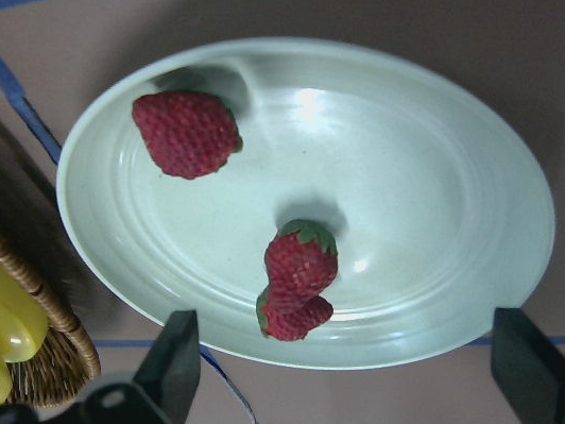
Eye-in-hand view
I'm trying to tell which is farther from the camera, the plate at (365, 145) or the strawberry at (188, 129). The plate.
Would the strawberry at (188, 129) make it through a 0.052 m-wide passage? Yes.
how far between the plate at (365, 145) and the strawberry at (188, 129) 2.6 in.
